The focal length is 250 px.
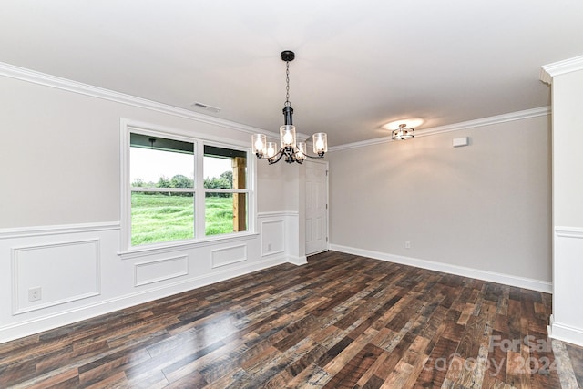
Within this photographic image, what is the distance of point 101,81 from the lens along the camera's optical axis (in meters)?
2.54

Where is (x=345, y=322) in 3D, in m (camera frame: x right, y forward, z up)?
(0.56, 2.53, -1.32)

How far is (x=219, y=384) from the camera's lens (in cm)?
172

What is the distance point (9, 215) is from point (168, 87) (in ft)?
6.21

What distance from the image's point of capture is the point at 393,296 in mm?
3174

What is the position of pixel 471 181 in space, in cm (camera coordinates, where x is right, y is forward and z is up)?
(282, 388, 20)

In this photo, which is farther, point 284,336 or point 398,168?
point 398,168

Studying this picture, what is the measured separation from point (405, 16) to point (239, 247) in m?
3.56

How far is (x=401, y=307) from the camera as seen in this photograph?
2865 mm

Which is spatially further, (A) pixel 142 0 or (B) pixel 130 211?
(B) pixel 130 211

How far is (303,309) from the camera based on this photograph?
283cm

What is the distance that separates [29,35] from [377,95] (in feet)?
10.2

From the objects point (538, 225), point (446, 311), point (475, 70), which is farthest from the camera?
point (538, 225)

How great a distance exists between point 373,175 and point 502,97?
2.36 metres

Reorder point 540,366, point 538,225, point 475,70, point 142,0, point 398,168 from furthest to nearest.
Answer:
point 398,168
point 538,225
point 475,70
point 540,366
point 142,0

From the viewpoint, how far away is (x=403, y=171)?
4.61 metres

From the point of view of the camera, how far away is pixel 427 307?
2859 mm

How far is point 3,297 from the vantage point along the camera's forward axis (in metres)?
2.24

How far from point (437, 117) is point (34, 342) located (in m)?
5.32

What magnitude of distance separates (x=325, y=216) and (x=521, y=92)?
3.82m

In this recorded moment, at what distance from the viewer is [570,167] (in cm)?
222

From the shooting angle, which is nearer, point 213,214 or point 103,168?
point 103,168

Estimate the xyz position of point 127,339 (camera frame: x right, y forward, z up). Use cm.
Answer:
(-150, 226, -132)
